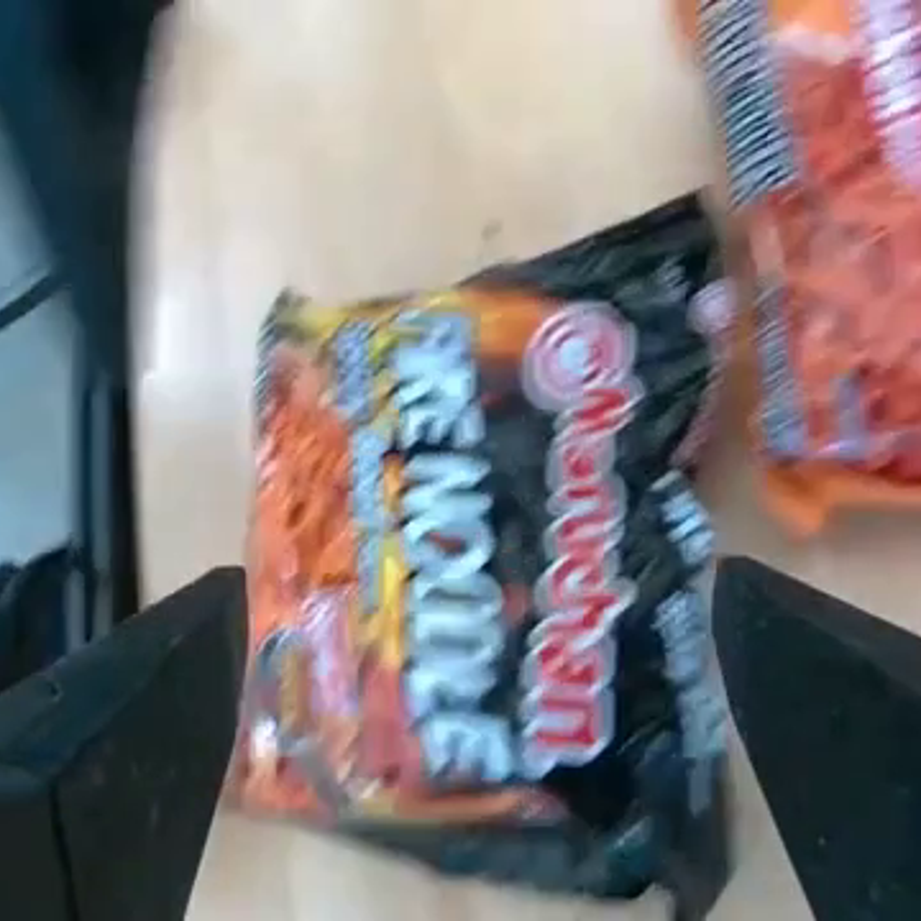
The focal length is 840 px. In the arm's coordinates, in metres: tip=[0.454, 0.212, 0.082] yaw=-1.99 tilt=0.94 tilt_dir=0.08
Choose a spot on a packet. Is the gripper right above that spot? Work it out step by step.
Packet: pixel (489, 551)
Spot straight below the gripper: (608, 666)
Gap right in the picture ≈ -0.019 m
Gap up in the picture ≈ 0.023 m
Picture right, in the arm's axes = (cos(yaw), sin(yaw)) = (cos(-1.99), sin(-1.99)) = (-0.407, -0.913)
Picture up, in the arm's axes = (-sin(yaw), cos(yaw)) = (0.913, -0.407)
Move = gap right × picture right + gap up × picture up = -0.019 × (-0.407, -0.913) + 0.023 × (0.913, -0.407) = (0.029, 0.008) m
Goal = tip + move = (0.454, 0.212) + (0.029, 0.008) = (0.483, 0.220) m
Length of the move = √(0.029² + 0.008²) = 0.030 m
Lined up (within 0.02 m)? 0.030 ≥ 0.02, so no
